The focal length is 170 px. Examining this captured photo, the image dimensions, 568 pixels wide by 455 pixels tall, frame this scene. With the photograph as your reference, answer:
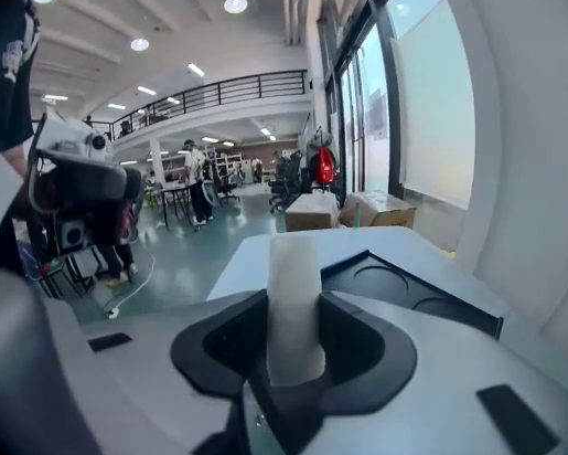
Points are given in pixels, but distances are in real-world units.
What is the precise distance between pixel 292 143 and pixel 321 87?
2.225 metres

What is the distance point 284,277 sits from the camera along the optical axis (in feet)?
0.327

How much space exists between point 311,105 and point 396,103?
366.2 cm

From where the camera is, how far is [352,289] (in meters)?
0.223

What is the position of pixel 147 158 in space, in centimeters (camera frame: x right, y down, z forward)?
(-550.9, -259.8, 532.1)

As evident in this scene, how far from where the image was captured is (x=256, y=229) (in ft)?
8.855

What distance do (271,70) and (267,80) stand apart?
0.316 meters

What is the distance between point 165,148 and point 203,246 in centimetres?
532.3

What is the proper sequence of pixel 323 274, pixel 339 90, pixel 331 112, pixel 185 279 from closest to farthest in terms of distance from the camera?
1. pixel 323 274
2. pixel 185 279
3. pixel 339 90
4. pixel 331 112

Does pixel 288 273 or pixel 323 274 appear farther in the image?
pixel 323 274

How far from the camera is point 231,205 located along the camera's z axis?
160.81 inches

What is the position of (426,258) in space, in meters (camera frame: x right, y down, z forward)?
(0.371, 0.091, 0.351)

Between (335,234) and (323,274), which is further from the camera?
(335,234)

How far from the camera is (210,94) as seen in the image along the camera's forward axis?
3.843 m

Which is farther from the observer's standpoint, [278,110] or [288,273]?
[278,110]

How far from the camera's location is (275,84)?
357.8 cm

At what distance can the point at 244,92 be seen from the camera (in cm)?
376.5

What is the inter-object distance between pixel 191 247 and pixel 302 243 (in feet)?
8.429

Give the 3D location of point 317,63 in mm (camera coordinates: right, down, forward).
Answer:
(691, -3706, 2708)

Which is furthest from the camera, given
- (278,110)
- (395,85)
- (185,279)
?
(278,110)

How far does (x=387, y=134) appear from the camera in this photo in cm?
120.7

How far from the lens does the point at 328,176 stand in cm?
271.6

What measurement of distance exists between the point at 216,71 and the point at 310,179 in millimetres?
4340
